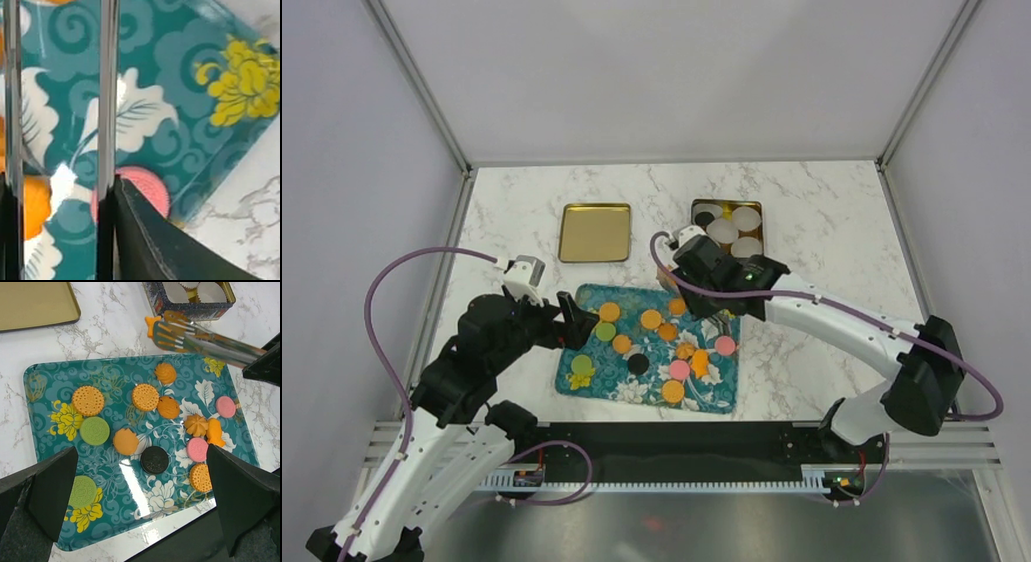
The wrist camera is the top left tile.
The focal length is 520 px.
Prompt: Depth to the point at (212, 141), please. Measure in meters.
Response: 0.299 m

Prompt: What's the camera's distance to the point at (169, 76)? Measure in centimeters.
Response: 28.5 cm

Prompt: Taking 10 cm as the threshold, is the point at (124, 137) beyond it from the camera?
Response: yes

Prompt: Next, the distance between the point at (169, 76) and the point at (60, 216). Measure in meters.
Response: 0.101 m

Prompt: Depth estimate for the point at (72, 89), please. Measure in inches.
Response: 11.0 in

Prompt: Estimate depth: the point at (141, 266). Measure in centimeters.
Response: 9.0 cm

